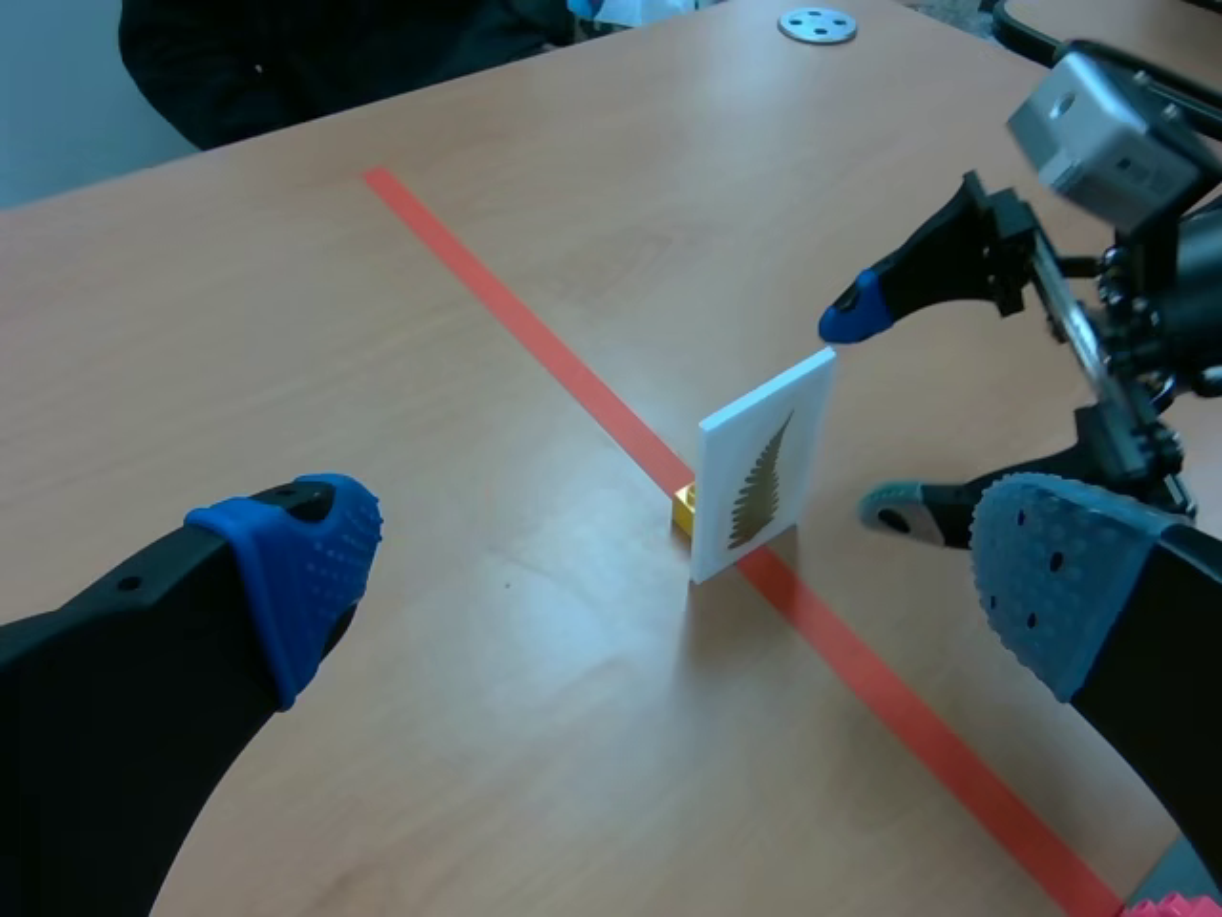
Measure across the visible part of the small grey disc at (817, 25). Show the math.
Real size: about 7.1 cm
Opposite edges: (779, 25), (856, 25)
Size in the image = 856 - 779 = 77 px
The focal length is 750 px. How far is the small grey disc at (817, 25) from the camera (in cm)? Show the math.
Depth = focal length * real size / size in the image = 750 * 7.1 / 77 = 69.2 cm
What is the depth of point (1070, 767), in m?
0.291
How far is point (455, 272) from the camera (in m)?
0.462
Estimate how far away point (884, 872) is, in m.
0.268
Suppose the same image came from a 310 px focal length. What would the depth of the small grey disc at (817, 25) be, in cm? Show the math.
Depth = focal length * real size / size in the image = 310 * 7.1 / 77 = 28.6 cm
